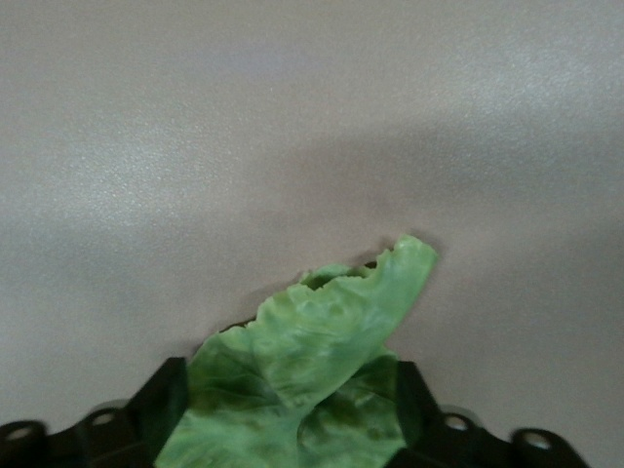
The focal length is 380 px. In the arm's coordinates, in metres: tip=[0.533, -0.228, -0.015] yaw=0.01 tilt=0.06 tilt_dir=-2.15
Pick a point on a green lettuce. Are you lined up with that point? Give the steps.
Green lettuce: at (312, 376)
Going straight down, the gripper lands at: (291, 381)
Error right in the image ~ 0.010 m
Error up in the image ~ 0.018 m
Image right, in the arm's axes = (cos(yaw), sin(yaw)) = (cos(0.01), sin(0.01)) = (1.000, 0.010)
Image up, in the arm's axes = (-sin(yaw), cos(yaw)) = (-0.010, 1.000)
Move = error right * image right + error up * image up = 0.010 * (1.000, 0.010) + 0.018 * (-0.010, 1.000) = (0.010, 0.018) m
Target = tip + move = (0.533, -0.228) + (0.010, 0.018) = (0.543, -0.210) m
Length of the move = sqrt(0.010**2 + 0.018**2) = 0.021 m
Lined up (within 0.02 m)? 0.021 >= 0.02, so no
